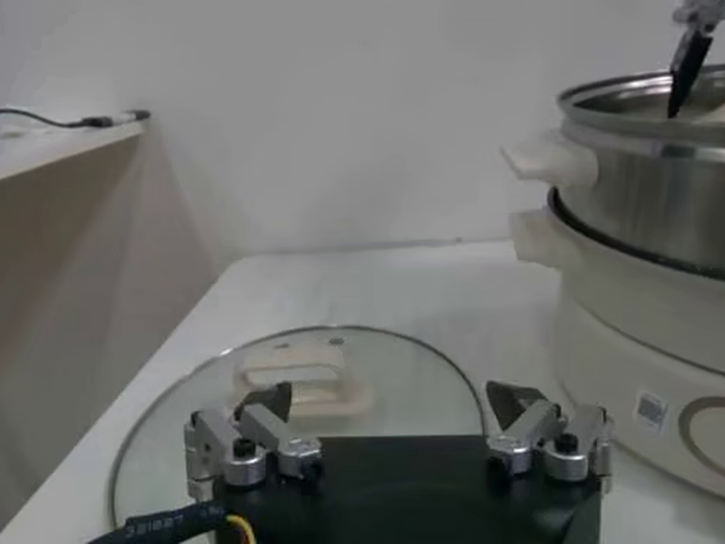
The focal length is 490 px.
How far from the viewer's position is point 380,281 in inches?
23.85

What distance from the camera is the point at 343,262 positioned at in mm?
670

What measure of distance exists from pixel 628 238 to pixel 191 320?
0.465m

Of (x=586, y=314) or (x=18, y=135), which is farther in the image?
(x=18, y=135)

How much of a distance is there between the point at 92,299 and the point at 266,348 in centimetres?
46.1

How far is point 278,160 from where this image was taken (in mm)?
670

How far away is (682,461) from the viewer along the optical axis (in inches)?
11.01

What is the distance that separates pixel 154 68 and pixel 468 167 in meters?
0.435

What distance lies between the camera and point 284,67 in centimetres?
61.9

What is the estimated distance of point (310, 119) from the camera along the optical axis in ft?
2.109

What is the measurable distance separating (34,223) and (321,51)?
516mm

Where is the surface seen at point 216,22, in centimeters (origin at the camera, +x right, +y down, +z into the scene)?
(-18.3, -31.1, 60.7)

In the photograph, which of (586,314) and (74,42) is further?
(74,42)

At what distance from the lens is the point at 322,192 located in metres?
0.682

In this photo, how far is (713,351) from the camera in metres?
0.250

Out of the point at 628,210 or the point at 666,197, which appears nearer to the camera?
the point at 666,197

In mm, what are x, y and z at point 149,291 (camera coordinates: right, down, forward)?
(-339, 32, 772)
